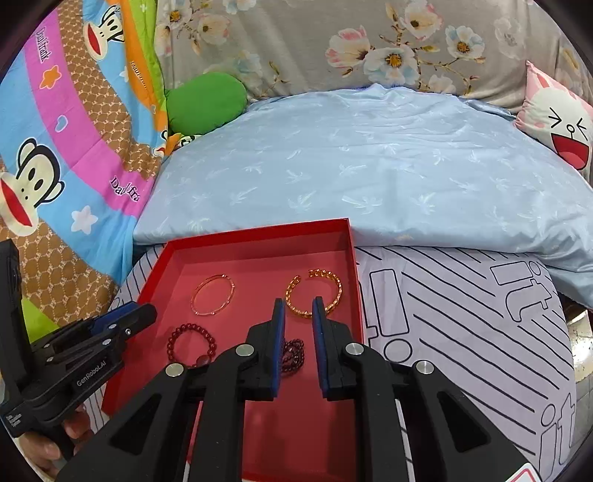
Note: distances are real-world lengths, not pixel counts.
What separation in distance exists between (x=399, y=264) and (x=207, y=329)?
225 mm

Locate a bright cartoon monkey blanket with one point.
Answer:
(56,167)

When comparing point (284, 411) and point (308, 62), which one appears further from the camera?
point (308, 62)

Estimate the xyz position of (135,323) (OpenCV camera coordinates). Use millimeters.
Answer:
(-127, 58, 141)

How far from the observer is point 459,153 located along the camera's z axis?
33.3cm

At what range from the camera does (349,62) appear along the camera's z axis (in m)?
0.654

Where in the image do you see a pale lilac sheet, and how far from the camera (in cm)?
(463, 334), 16.6 cm

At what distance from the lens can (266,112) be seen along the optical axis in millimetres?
721

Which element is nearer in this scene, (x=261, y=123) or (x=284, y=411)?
(x=284, y=411)

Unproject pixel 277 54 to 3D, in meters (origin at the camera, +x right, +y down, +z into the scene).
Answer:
(-0.080, -0.772, 0.662)

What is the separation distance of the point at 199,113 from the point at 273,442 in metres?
0.940

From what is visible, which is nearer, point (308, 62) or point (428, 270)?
point (428, 270)

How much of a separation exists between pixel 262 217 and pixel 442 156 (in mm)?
333

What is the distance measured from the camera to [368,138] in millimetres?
414

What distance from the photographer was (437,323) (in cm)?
18.3

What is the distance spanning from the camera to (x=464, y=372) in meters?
0.142

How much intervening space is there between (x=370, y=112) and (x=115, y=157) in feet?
2.299

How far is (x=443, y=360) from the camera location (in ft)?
0.513

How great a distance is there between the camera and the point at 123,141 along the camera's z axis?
422 mm
